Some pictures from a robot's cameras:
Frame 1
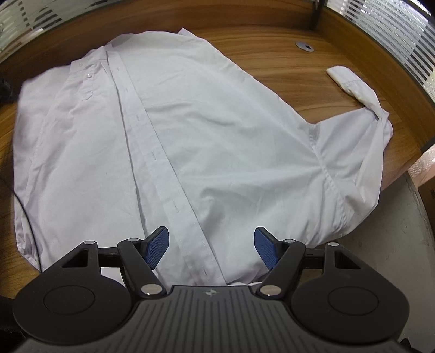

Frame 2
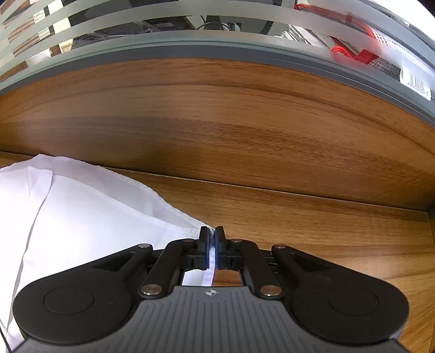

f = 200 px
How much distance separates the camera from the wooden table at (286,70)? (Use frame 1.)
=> 38.6 cm
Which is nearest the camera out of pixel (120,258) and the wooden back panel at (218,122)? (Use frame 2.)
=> pixel (120,258)
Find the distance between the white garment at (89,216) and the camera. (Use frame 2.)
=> 17.3 cm
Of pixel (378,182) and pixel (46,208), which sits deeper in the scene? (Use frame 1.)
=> pixel (378,182)
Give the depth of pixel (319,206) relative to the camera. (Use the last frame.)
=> 18.8 cm
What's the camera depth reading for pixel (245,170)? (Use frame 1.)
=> 26.7 cm
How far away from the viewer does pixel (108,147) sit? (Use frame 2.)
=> 19.3 cm
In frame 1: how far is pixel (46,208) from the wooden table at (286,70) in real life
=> 53.3 cm
